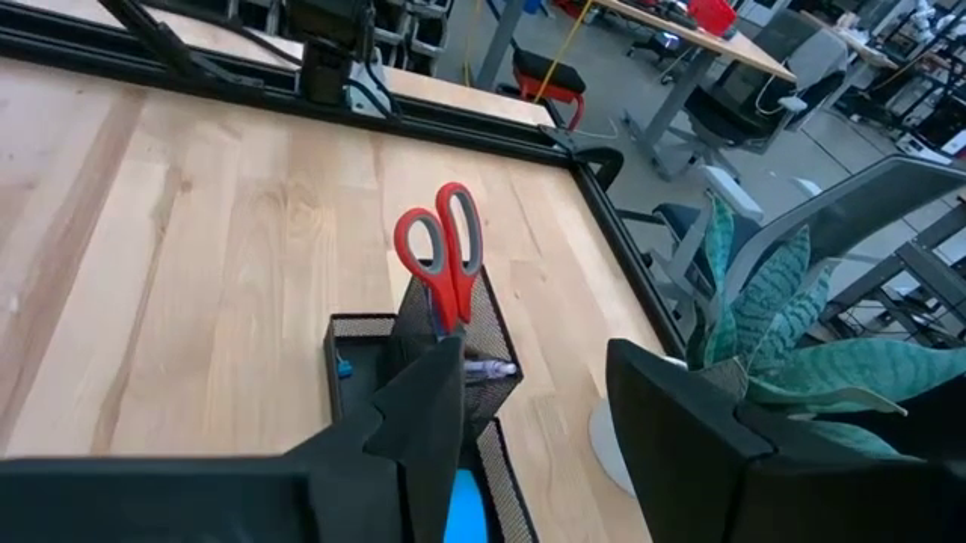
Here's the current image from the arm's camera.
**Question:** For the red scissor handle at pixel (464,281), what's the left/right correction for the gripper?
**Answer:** 1 inch left

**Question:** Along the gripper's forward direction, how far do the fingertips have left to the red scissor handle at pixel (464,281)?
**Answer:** around 8 inches

